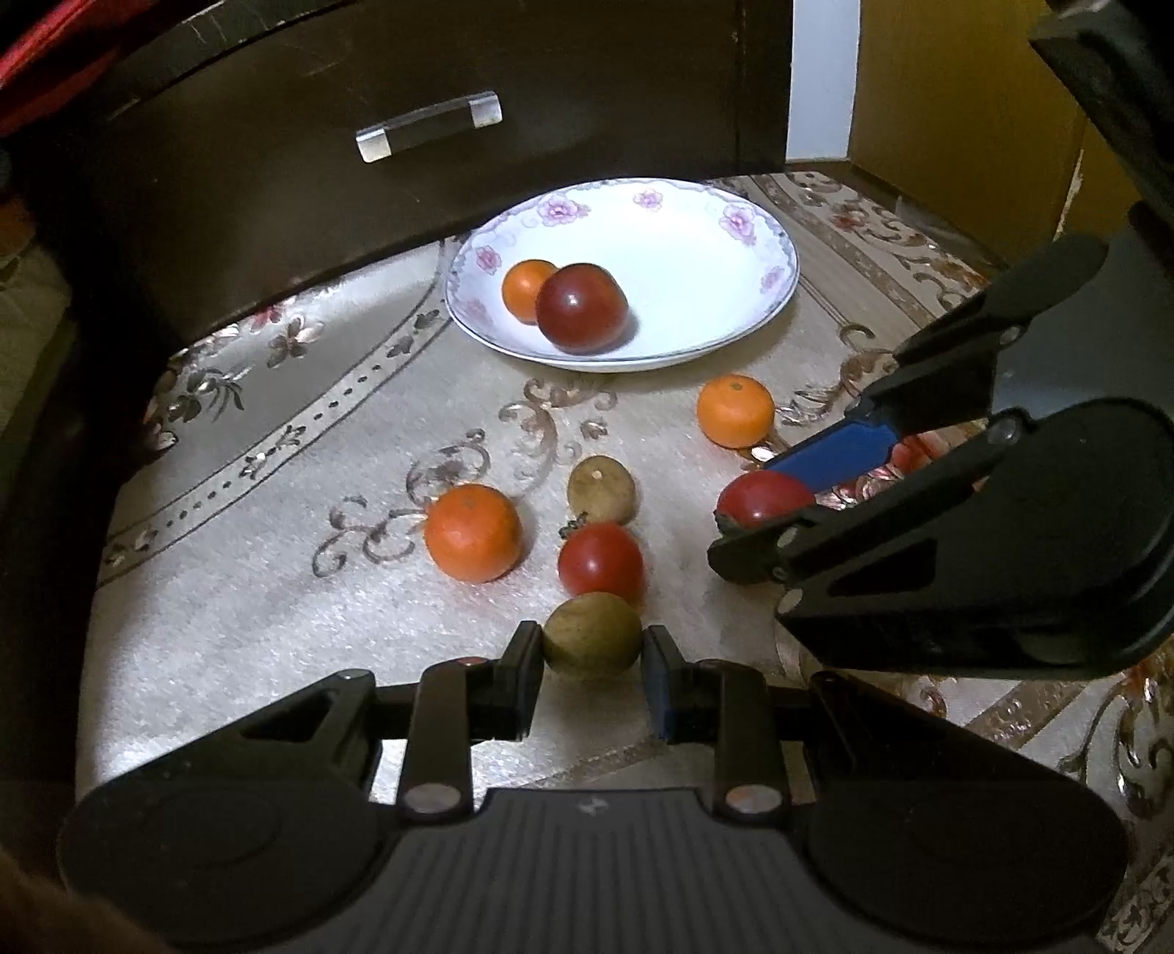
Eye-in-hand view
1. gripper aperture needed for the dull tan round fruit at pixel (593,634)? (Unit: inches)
1 inch
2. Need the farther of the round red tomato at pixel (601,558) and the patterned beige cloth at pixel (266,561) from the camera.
The patterned beige cloth
